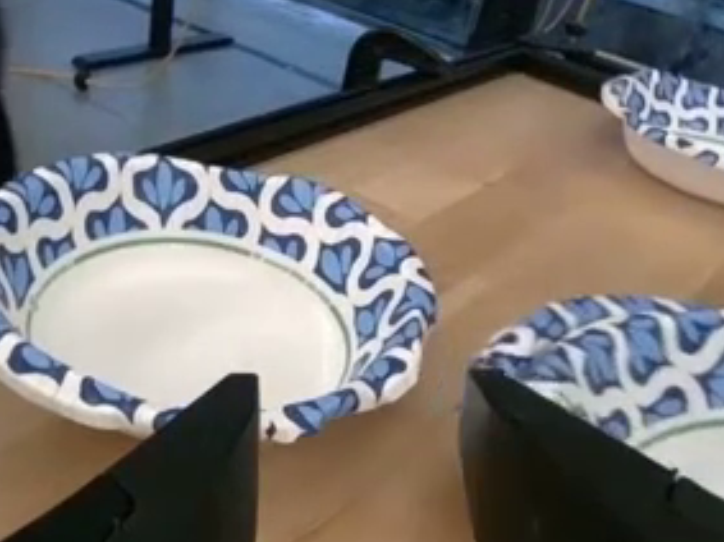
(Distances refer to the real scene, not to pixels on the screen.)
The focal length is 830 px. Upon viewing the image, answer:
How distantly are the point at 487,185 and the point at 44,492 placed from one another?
0.35 meters

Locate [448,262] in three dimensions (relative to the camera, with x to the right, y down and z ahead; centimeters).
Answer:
(4.4, -0.5, 43.3)

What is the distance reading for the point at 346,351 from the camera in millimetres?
336

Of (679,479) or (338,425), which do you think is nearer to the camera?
(679,479)

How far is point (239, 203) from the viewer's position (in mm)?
382

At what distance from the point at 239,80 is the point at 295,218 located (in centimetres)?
252.7

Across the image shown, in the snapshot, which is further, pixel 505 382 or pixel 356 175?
pixel 356 175

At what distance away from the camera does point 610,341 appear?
0.33 m

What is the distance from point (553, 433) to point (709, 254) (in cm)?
46.4

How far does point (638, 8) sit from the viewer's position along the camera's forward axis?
309.0 centimetres

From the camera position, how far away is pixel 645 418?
32.9 centimetres

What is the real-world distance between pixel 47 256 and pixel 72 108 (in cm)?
217.6

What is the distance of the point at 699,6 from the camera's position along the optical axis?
3.00 metres

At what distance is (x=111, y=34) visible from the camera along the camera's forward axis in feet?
9.61

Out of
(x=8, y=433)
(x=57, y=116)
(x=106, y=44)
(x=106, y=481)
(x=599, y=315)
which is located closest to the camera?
(x=106, y=481)

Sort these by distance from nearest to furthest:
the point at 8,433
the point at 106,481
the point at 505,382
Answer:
the point at 106,481
the point at 505,382
the point at 8,433

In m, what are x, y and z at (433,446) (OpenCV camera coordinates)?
(0.026, 0.065, 0.312)

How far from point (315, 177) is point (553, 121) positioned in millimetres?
254

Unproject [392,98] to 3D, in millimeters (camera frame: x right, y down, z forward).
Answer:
(20, -124, 598)

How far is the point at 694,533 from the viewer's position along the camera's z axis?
6.6cm

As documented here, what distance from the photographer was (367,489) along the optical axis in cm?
28.6

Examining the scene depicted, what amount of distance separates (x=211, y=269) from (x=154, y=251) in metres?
0.03
